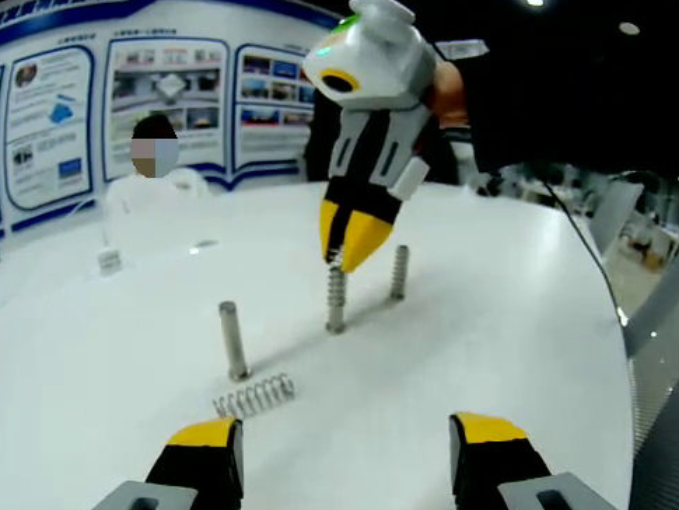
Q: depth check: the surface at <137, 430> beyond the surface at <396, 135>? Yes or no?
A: No.
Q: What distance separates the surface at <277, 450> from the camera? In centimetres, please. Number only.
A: 13.5
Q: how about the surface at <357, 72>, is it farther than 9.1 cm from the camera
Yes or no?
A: Yes.
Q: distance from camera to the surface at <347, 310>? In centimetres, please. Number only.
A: 28.4
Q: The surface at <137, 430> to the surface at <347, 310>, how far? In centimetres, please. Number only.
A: 21.3
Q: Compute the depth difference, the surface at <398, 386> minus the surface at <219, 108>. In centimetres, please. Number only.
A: -174.9
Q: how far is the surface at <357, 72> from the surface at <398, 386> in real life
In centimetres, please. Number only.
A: 20.6
